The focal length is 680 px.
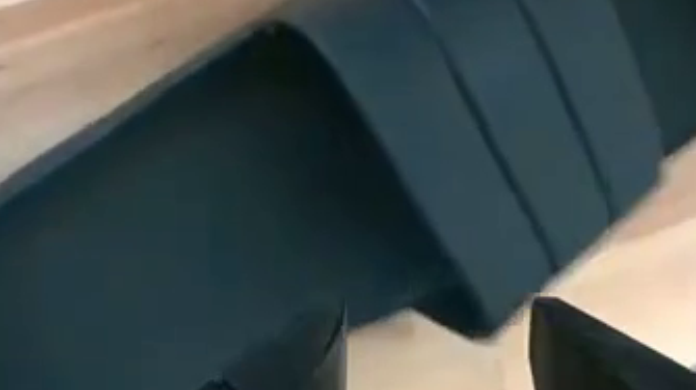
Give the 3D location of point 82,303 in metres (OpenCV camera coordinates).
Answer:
(-0.077, 0.032, 0.199)

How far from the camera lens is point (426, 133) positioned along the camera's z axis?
0.165 m

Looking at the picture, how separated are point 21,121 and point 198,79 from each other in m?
0.051

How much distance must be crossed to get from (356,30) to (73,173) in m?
0.089

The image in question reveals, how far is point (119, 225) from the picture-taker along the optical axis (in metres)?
0.196

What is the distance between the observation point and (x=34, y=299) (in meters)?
0.194

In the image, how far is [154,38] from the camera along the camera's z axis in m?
0.191

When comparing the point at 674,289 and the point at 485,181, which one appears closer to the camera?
the point at 485,181

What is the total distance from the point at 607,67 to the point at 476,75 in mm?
38

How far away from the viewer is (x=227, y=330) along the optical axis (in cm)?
21.3

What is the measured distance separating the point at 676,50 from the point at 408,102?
0.118 metres

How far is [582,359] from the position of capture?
0.082 meters

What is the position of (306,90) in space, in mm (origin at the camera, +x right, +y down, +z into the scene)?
(-12, -30, 195)

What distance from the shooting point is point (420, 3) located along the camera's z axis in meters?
0.158

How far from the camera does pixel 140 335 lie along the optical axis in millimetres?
207

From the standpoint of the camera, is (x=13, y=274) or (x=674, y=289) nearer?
(x=13, y=274)

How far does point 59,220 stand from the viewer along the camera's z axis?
19.1 cm

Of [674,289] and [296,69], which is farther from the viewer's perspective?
[674,289]

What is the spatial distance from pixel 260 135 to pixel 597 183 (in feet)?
0.316

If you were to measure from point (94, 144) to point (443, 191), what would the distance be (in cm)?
9.5

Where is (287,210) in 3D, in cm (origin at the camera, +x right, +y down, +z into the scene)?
(-1.8, 0.5, 20.5)
